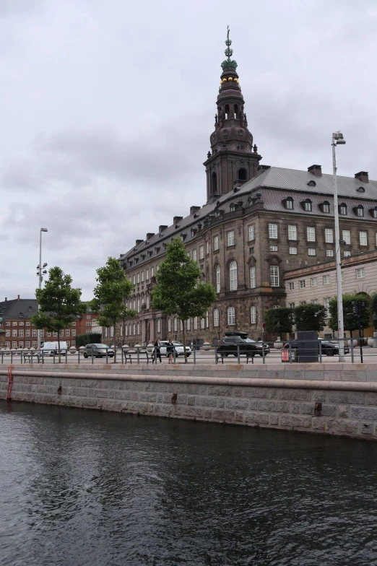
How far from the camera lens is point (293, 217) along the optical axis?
7431 cm

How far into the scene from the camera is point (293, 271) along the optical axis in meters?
71.3

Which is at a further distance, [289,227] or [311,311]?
[289,227]

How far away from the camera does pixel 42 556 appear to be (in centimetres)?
1012

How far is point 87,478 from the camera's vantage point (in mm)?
15320

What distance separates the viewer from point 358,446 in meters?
17.1

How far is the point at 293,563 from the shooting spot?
31.2ft

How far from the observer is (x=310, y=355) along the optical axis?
21.3m

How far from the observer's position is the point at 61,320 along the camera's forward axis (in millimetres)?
50406

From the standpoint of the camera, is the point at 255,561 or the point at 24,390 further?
the point at 24,390

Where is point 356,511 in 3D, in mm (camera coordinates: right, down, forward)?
(3585, 4881, 11773)

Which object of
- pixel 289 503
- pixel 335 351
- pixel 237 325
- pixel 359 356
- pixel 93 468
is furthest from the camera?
pixel 237 325

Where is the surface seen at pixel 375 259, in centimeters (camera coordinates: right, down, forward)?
(1943, -244, 5738)

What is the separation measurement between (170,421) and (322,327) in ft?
136

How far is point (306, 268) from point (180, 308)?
28326 millimetres

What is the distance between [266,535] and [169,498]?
126 inches

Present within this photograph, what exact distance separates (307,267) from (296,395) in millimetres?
50859

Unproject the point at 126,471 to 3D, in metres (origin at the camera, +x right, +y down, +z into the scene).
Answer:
(-1.79, 5.41, 15.80)

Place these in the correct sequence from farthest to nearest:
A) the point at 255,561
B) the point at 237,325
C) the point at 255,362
the point at 237,325 > the point at 255,362 > the point at 255,561

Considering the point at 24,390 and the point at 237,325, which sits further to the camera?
the point at 237,325

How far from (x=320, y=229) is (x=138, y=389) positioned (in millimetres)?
55396

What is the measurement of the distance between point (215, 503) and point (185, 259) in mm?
35976

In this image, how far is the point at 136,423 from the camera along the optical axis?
78.7ft
